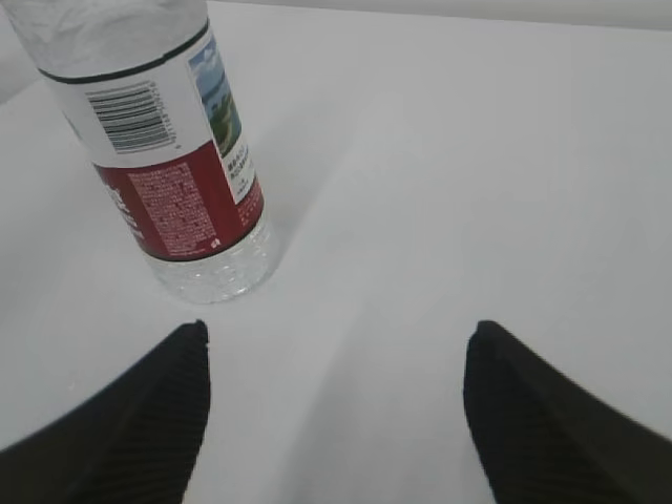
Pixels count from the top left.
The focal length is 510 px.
Hey, how would you shift the bottle at (131, 68) so it ends up where the red-and-white label at (160, 130) is? Use the camera's left/right, up/down and forward/back. (in inches) Use signs: + is right and up and forward. Answer in JSON.
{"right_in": 0.1, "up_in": -0.7, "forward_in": 0.6}
I'm curious, is the red-and-white label wider than 1in? Answer in JSON.
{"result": true}
